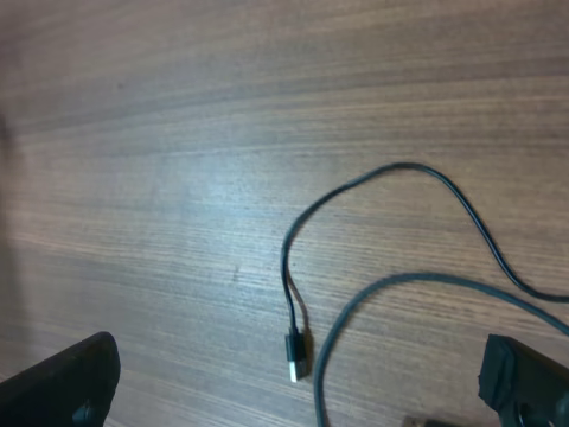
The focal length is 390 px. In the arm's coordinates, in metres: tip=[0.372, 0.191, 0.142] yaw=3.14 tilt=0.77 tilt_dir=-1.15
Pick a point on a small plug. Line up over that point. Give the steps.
Small plug: pixel (294, 338)
Spot straight below the gripper: (401, 332)
Offset right in the image ≈ -0.068 m
Offset up in the image ≈ -0.005 m
Image right, in the arm's axes = (cos(yaw), sin(yaw)) = (cos(3.14), sin(3.14)) = (-1.000, 0.002)
Image up, in the arm's axes = (-sin(yaw), cos(yaw)) = (-0.002, -1.000)
Move = offset right × image right + offset up × image up = -0.068 × (-1.000, 0.002) + (-0.005) × (-0.002, -1.000) = (0.068, 0.005) m
Goal = tip + move = (0.372, 0.191) + (0.068, 0.005) = (0.440, 0.196) m
Length of the move = √(0.068² + 0.005²) = 0.068 m
Already lined up (within 0.02 m)? 0.068 ≥ 0.02, so no
